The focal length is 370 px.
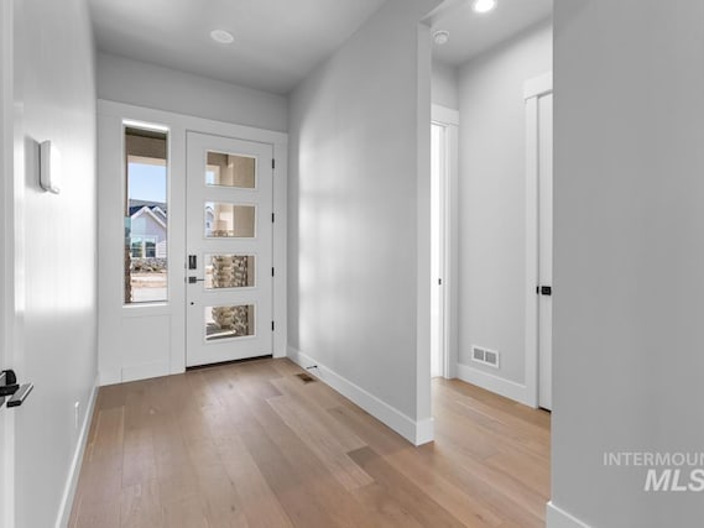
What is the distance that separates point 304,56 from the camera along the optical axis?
3.47 m

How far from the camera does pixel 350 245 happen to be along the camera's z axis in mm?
3097

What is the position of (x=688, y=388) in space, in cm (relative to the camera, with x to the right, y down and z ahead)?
(108, 40, 118)

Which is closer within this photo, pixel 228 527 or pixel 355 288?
pixel 228 527

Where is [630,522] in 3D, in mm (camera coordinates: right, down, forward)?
(997, 926, 1315)

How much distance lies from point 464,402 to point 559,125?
2.25 meters

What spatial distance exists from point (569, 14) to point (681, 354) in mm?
1346

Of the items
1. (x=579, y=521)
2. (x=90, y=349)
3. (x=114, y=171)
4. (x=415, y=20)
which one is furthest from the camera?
(x=114, y=171)

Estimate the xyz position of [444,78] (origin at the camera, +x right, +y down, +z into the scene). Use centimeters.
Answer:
(88, -176, 352)

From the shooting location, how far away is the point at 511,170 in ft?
10.2

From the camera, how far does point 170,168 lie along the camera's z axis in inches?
145

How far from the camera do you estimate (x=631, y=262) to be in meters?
1.32

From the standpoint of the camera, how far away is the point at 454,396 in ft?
10.3

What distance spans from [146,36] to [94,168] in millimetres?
1200

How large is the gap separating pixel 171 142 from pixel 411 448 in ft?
11.3

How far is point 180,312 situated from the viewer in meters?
3.75

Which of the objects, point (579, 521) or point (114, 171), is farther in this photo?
point (114, 171)

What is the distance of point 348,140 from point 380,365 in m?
1.84

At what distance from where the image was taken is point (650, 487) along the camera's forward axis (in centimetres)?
126

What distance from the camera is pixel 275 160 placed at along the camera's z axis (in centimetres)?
424

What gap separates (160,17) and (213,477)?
328 cm

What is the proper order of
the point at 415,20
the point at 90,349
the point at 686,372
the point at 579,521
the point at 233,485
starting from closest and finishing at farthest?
the point at 686,372, the point at 579,521, the point at 233,485, the point at 415,20, the point at 90,349

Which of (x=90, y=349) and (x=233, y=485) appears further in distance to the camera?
(x=90, y=349)
